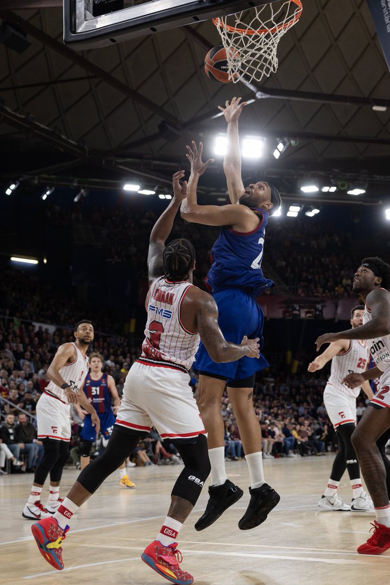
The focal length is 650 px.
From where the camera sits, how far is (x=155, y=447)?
19.6 meters

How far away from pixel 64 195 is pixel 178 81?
41.5 feet

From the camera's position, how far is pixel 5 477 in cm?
1413

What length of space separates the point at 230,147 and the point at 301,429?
68.1 feet

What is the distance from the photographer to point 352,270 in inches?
1443

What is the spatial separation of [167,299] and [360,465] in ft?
7.34

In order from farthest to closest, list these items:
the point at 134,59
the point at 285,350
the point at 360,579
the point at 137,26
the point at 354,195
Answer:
the point at 285,350 → the point at 354,195 → the point at 134,59 → the point at 137,26 → the point at 360,579

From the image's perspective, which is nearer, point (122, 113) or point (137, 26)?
point (137, 26)

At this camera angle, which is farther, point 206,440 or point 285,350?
point 285,350

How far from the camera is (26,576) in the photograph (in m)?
4.44

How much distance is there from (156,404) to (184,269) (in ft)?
3.32

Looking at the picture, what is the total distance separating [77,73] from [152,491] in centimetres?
1784

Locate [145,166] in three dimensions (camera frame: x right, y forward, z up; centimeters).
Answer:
(-202, 2668, 517)

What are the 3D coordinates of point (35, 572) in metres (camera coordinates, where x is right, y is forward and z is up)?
(-1.14, 4.58, -1.99)

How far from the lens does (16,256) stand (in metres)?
32.8

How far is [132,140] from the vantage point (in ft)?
88.0

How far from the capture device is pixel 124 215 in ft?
114

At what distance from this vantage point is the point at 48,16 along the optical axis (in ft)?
69.7

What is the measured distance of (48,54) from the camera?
75.8ft

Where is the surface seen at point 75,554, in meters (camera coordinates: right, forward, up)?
(-0.98, 5.28, -2.15)

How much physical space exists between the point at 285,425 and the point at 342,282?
12.4m

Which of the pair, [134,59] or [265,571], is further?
[134,59]

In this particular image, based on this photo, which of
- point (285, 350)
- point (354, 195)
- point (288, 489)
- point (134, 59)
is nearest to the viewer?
point (288, 489)
